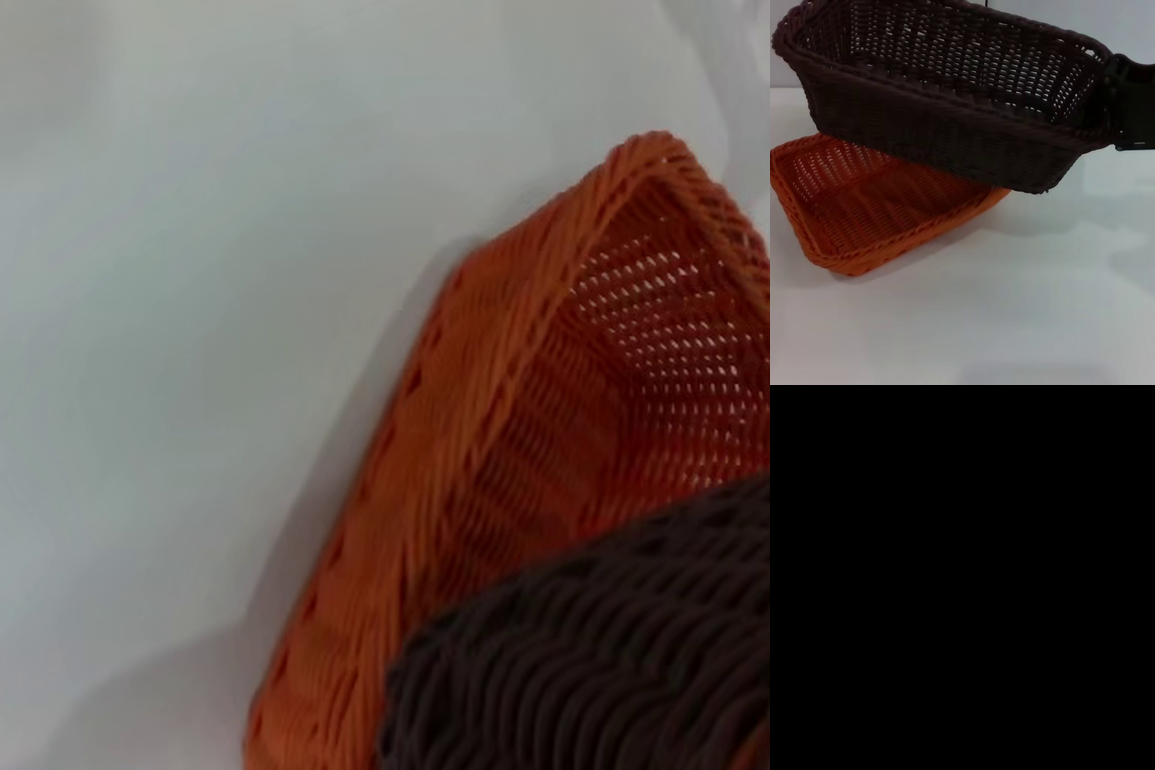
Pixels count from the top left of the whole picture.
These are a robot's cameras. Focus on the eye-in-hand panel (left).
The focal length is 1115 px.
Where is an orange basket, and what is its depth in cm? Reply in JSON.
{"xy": [561, 437], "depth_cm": 49.0}
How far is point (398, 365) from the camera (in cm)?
43.9
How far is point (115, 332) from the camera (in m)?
0.360
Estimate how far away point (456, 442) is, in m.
0.343
